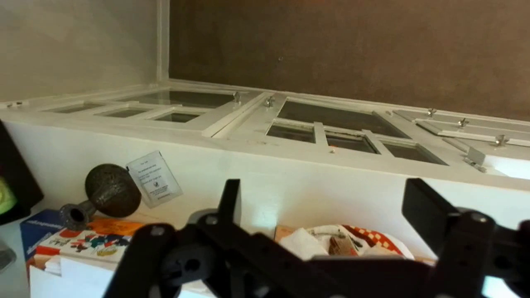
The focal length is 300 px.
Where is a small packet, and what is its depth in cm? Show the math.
Location: (150, 172)
Endpoints: (142, 157), (166, 201)
Size in pixels = √((166 - 142)² + (201 - 157)²) = 50 px
Physical size ≈ 7.9 cm
Distance = focal length × physical size / size in pixels = 300 × 7.9 / 50 = 47.4 cm
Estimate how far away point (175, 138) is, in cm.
46.7
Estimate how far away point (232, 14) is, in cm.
139.0
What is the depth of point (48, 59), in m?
0.774
